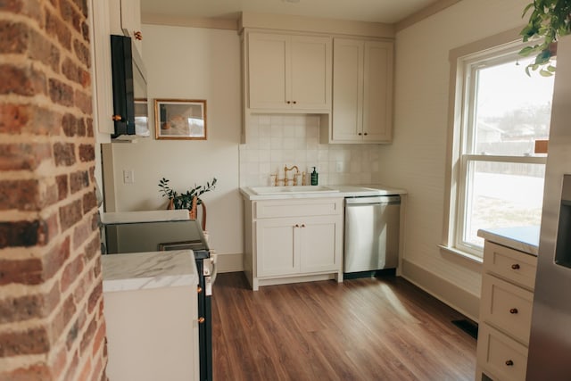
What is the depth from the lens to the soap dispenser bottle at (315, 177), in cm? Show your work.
Edges: (314, 166), (314, 185)
Real size across the line of sight ≈ 19.8 cm
Size in the image = 185 - 166 = 19 px
Focal length ≈ 390 px
Depth = focal length · real size / size in the image = 390 · 19.8 / 19 = 406.4 cm
